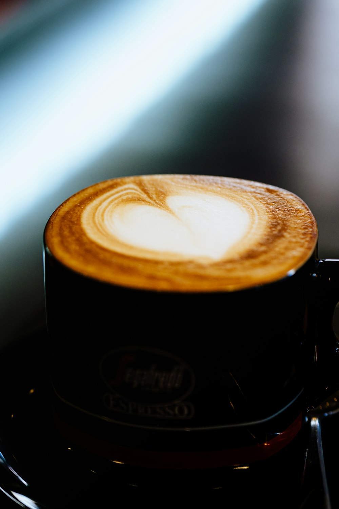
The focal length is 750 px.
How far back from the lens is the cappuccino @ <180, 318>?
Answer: about 0.218 metres
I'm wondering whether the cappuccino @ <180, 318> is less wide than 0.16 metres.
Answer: yes
